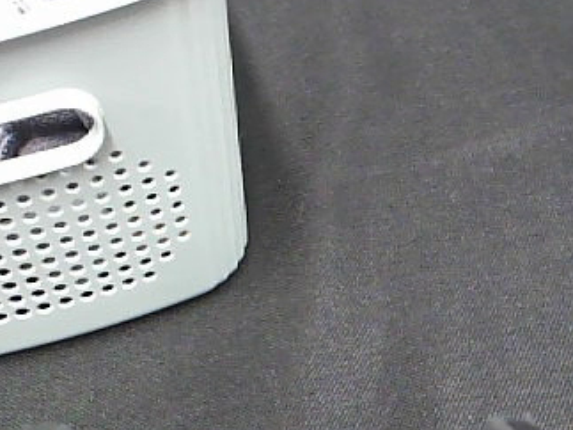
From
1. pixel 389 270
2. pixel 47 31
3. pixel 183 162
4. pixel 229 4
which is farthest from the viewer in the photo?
pixel 229 4

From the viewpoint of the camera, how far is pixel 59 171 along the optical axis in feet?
1.154

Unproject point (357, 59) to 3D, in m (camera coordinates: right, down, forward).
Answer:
(0.047, -0.102, 0.582)

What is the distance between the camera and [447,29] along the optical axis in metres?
0.599

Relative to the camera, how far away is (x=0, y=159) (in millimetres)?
356

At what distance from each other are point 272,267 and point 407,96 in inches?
6.27

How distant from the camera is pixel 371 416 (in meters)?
0.399

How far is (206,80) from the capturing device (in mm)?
357

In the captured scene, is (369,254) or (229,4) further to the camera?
(229,4)

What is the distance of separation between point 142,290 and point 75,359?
0.050m

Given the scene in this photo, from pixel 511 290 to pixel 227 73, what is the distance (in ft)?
0.603

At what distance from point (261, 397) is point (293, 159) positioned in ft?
0.536

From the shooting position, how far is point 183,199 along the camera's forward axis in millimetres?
393

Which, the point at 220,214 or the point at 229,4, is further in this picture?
the point at 229,4

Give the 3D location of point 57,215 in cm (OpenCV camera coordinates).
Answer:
(-9.7, 0.0, 36.9)

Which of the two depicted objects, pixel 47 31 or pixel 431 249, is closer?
pixel 47 31

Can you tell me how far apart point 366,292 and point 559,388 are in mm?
104

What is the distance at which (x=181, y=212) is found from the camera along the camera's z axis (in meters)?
0.398

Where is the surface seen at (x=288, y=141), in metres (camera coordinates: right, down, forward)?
(0.001, -0.044, 0.532)

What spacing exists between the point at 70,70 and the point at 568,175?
0.299m

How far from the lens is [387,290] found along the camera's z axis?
44.9cm

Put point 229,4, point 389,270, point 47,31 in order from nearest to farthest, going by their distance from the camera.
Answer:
point 47,31 → point 389,270 → point 229,4

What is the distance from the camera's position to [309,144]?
528 mm
